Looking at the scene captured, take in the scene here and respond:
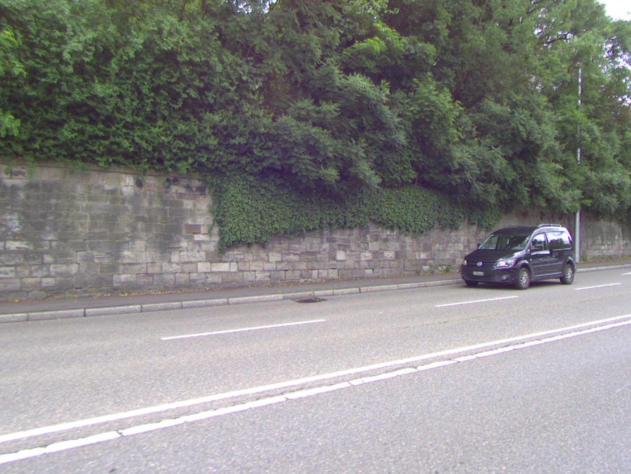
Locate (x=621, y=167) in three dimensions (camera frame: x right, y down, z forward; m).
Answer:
(15.61, -3.49, 25.54)

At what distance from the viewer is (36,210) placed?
378 inches

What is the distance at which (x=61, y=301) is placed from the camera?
29.2 ft

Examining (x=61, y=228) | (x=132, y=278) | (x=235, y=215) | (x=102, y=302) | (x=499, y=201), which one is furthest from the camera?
(x=499, y=201)

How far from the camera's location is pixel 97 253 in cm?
1030

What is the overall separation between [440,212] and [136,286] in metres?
11.5

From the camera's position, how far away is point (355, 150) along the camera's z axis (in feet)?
44.8

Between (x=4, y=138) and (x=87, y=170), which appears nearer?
(x=4, y=138)

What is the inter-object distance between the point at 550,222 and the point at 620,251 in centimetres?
924

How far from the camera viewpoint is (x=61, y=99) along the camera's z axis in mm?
9164

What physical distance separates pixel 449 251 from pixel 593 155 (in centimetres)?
1173

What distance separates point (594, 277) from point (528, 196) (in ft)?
16.6

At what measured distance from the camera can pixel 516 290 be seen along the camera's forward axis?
12387mm

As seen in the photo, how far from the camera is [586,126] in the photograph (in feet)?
71.6

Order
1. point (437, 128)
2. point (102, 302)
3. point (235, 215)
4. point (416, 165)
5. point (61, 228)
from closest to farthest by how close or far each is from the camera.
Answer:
point (102, 302)
point (61, 228)
point (235, 215)
point (437, 128)
point (416, 165)

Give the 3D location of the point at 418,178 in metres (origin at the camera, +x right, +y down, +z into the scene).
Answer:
(3.83, -2.11, 17.83)

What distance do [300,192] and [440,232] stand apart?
6.77 m

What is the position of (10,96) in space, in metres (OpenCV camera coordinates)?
(-6.53, -2.89, 9.26)

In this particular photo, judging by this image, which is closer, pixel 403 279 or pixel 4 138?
pixel 4 138

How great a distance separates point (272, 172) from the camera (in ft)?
42.6

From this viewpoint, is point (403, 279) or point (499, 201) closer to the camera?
point (403, 279)

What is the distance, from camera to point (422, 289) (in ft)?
41.8

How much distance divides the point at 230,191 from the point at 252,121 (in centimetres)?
186
